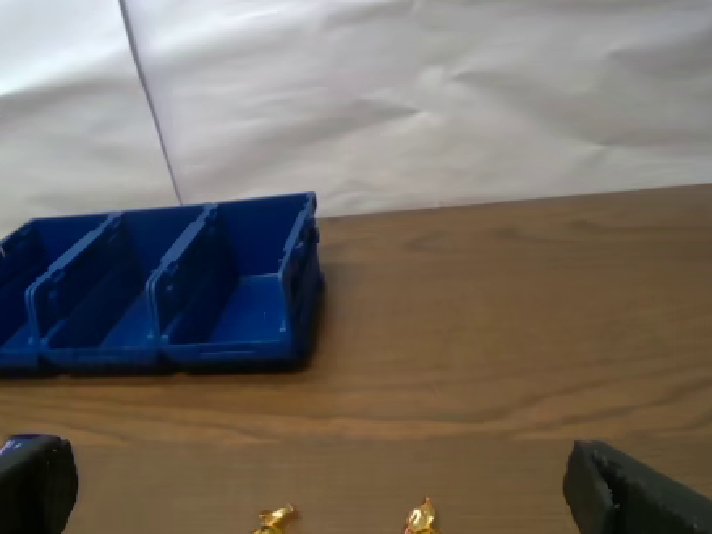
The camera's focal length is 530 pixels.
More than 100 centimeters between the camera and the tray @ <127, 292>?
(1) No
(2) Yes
1
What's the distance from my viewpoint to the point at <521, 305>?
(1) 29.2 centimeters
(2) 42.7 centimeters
2
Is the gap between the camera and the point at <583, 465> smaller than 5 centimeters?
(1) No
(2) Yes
1
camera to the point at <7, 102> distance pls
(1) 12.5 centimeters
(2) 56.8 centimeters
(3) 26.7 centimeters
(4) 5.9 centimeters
2
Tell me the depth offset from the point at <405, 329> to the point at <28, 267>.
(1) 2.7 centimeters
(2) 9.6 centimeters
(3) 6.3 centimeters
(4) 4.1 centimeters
3
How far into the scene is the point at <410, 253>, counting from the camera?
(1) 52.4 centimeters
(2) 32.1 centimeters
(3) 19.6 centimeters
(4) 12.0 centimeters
1
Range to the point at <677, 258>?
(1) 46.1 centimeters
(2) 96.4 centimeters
1
